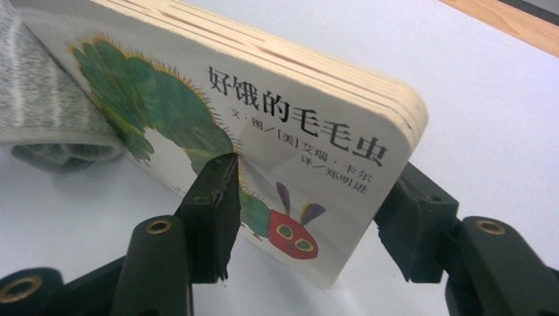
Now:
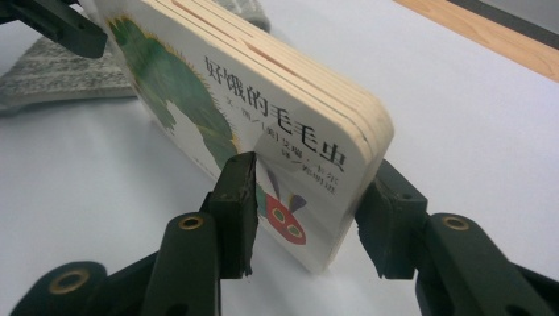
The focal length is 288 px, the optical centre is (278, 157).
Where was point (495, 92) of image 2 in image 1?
[527, 89]
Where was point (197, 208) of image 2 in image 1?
hidden
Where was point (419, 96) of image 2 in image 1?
[443, 92]
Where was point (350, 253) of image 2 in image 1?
[364, 259]
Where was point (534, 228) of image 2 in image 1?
out of view
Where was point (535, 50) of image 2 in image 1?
out of view
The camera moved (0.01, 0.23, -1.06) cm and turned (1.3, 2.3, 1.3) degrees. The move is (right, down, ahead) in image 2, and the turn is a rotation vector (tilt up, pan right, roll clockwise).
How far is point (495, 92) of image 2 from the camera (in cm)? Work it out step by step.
Match in image 1: (527, 89)
Lens distortion: small
With the camera's turn undone = (527, 89) rotated by (-1.3, -2.3, -1.3) degrees = (505, 93)
Shift in x = 505 - 495 = 10 px
Pixels from centre = 505 - 278 = 227 px
Depth = (focal length × move right - pixels from centre × move ahead) / shift = (288 × 0.01 - 227 × (-1.06)) / 10 = (2.88 - (-240.62)) / 10 = 243.5 / 10 = 24.4 cm
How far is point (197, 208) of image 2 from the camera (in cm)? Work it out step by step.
Match in image 1: hidden, so can't triangulate
Depth by eye ≈ 19.0 cm
